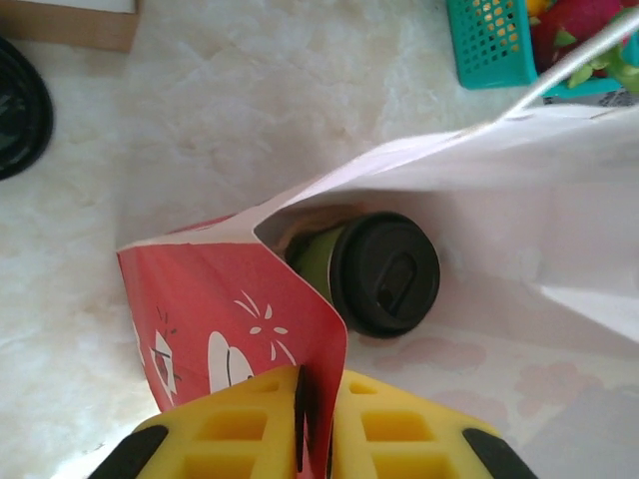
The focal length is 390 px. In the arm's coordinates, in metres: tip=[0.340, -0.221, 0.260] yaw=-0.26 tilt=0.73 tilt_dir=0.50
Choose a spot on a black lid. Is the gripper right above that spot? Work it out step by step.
Black lid: at (25, 100)
Where the gripper would land: (140, 292)
Gap right in the picture ~ -0.073 m
Gap up in the picture ~ 0.123 m
Picture right, in the arm's axes = (cos(yaw), sin(yaw)) = (cos(-0.26), sin(-0.26)) = (0.966, -0.257)
Picture up, in the arm's axes = (-sin(yaw), cos(yaw)) = (0.257, 0.966)
Move = gap right * picture right + gap up * picture up = -0.073 * (0.966, -0.257) + 0.123 * (0.257, 0.966) = (-0.039, 0.138) m
New position = tip + move = (0.340, -0.221) + (-0.039, 0.138) = (0.301, -0.083) m
Length of the move = sqrt((-0.039)**2 + 0.138**2) = 0.143 m
Lined up (within 0.02 m)? 0.143 >= 0.02, so no
